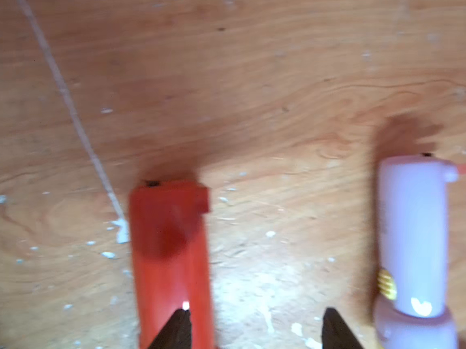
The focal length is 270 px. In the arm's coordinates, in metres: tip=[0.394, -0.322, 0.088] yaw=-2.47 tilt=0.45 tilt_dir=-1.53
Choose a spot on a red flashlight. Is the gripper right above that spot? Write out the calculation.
Red flashlight: at (169, 265)
Where the gripper would land: (221, 245)
Error right in the image: about -0.028 m
Error up in the image: about 0.006 m (as if seen from straight overhead; perspective puts the point's pixel below the landing spot)
Image right, in the arm's axes = (cos(yaw), sin(yaw)) = (cos(-2.47), sin(-2.47)) = (-0.783, -0.622)
Image up, in the arm's axes = (-sin(yaw), cos(yaw)) = (0.622, -0.783)
Move = error right * image right + error up * image up = -0.028 * (-0.783, -0.622) + 0.006 * (0.622, -0.783) = (0.026, 0.013) m
Goal = tip + move = (0.394, -0.322) + (0.026, 0.013) = (0.420, -0.309) m
Distance to move = sqrt(0.026^2 + 0.013^2) = 0.029 m
Lined up (within 0.02 m)? 0.029 >= 0.02, so no
